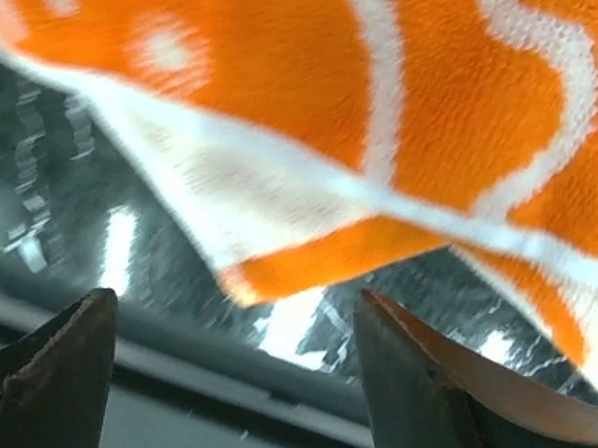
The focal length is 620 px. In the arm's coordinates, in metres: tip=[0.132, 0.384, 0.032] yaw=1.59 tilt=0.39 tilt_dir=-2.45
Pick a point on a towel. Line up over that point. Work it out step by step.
Towel: at (365, 55)
Where the gripper would land: (250, 265)
Error right in the image ≈ 0.025 m
Error up in the image ≈ 0.063 m
Image right, in the arm's axes = (cos(yaw), sin(yaw)) = (cos(1.59), sin(1.59)) = (-0.019, 1.000)
Image up, in the arm's axes = (-sin(yaw), cos(yaw)) = (-1.000, -0.019)
Move = error right * image right + error up * image up = 0.025 * (-0.019, 1.000) + 0.063 * (-1.000, -0.019) = (-0.063, 0.024) m
Goal = tip + move = (0.132, 0.384) + (-0.063, 0.024) = (0.069, 0.408) m
Distance to move = sqrt((-0.063)^2 + 0.024^2) = 0.067 m
Lined up to begin with (within 0.02 m)? 0.067 >= 0.02, so no
